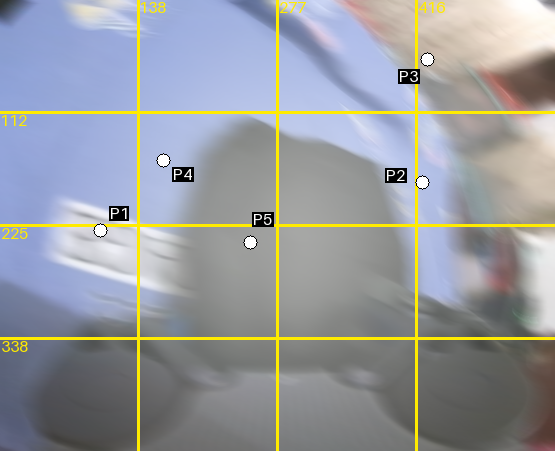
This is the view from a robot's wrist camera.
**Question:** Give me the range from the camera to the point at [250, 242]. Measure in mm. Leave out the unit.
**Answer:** 159

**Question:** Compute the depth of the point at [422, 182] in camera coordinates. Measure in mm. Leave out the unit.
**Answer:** 667

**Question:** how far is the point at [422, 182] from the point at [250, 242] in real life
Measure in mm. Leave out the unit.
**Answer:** 684

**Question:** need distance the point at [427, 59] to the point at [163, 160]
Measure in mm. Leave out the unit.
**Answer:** 1483

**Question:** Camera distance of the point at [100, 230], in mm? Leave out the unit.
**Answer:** 107

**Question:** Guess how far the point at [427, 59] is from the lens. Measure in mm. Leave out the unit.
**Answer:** 974

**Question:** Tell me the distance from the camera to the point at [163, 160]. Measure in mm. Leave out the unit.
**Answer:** 142

